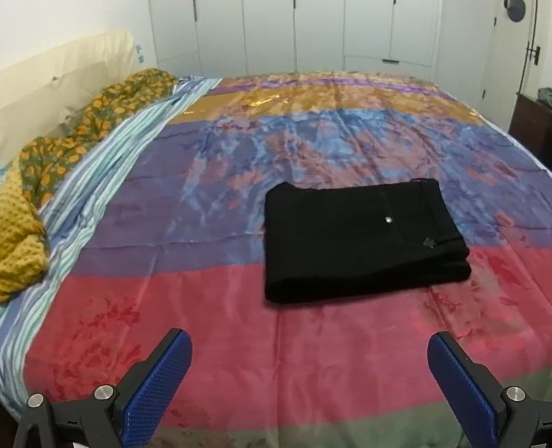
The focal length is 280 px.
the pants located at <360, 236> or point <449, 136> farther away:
Point <449, 136>.
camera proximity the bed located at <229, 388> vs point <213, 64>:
The bed located at <229, 388>.
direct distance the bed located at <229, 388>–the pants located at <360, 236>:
0.266 meters.
